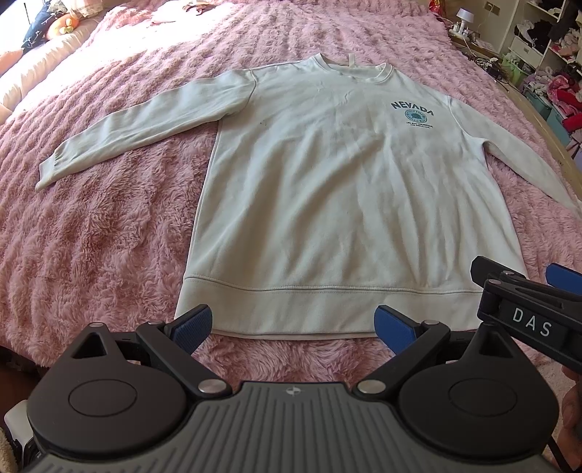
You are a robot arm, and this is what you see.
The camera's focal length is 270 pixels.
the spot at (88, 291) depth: 25.9cm
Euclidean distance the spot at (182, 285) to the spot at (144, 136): 28.6cm
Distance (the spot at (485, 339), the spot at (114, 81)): 83.0cm
